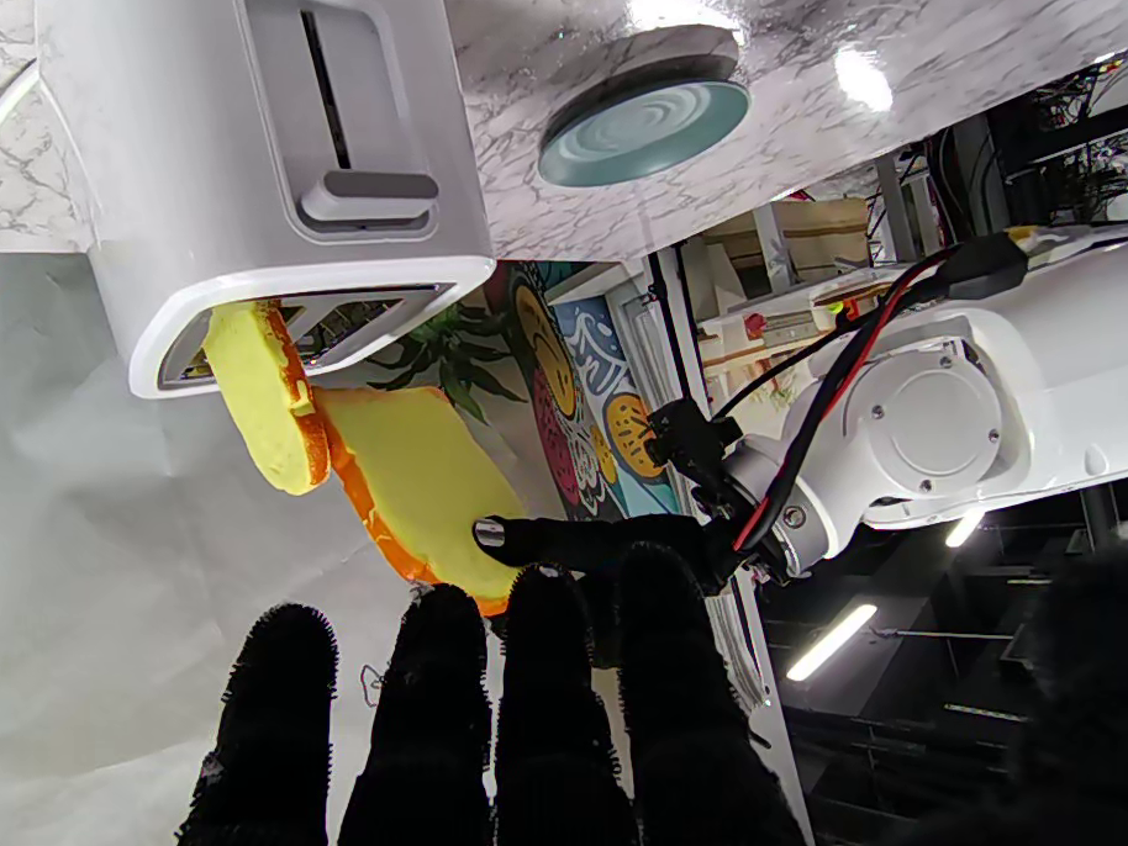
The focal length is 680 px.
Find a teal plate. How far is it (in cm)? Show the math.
Position in the image: (648, 132)
Opposite edges: (538, 169), (748, 99)
Size in the image = √((748 - 538)² + (169 - 99)²) = 221 px
Actual size ≈ 18.0 cm
Depth = focal length × actual size / size in the image = 680 × 18.0 / 221 = 55.4 cm
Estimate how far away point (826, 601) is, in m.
4.73
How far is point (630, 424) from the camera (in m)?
1.43
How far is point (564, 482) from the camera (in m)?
1.27
